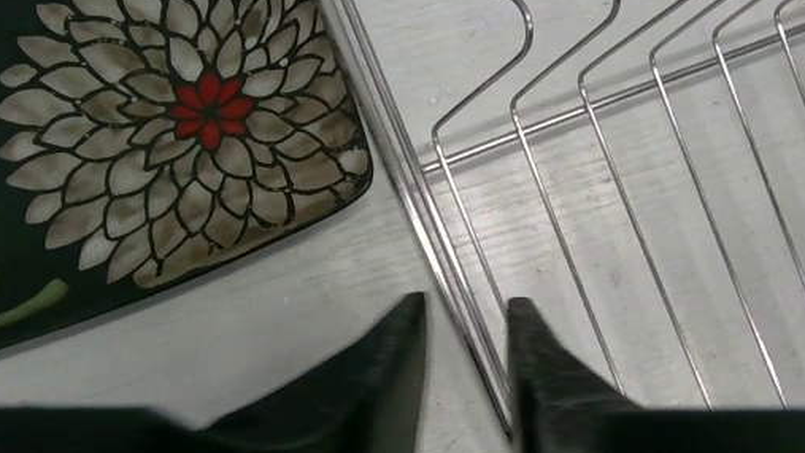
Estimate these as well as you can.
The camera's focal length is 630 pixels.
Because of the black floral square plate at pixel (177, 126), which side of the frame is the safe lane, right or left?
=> right
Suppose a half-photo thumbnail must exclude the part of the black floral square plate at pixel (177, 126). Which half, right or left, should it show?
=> right
